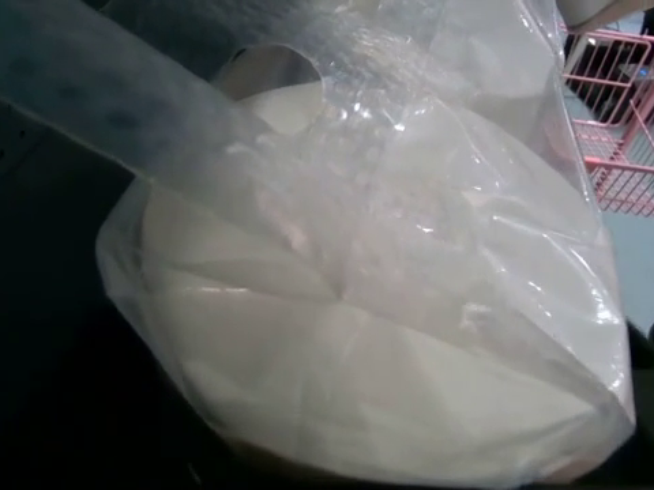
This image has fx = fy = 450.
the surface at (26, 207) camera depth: 0.317 metres
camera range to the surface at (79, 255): 0.301 metres
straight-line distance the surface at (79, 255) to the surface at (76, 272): 0.014 metres
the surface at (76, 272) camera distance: 0.294 metres
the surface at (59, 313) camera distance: 0.273 metres
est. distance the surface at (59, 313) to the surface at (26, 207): 0.097 metres
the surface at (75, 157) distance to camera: 0.349 metres
